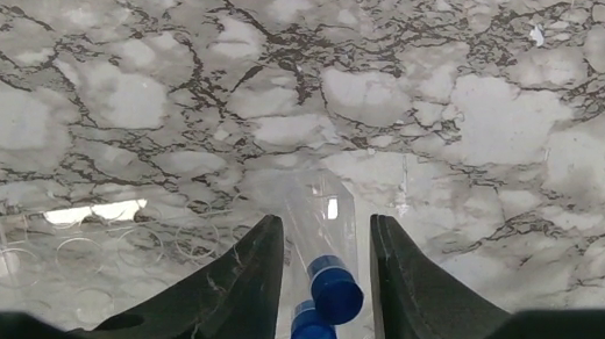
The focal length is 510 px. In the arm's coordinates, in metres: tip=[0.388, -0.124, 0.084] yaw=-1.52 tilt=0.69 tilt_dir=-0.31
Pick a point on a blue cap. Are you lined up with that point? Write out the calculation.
Blue cap: pixel (313, 333)
Where the gripper would land, going straight down: (290, 171)
Offset right in the image ~ -0.012 m (measured parallel to the ground, though from here the point appears right of the landing spot)
Offset up in the image ~ -0.015 m
Image right, in the arm's axes = (cos(yaw), sin(yaw)) = (cos(-1.52), sin(-1.52)) = (0.051, -0.999)
Image up, in the arm's axes = (-sin(yaw), cos(yaw)) = (0.999, 0.051)
Move = offset right * image right + offset up * image up = -0.012 * (0.051, -0.999) + (-0.015) * (0.999, 0.051) = (-0.016, 0.011) m
Target = tip + move = (0.388, -0.124) + (-0.016, 0.011) = (0.372, -0.113) m
Distance to move = sqrt((-0.016)**2 + 0.011**2) = 0.019 m
Lined up (within 0.02 m)? 0.019 < 0.02, so yes
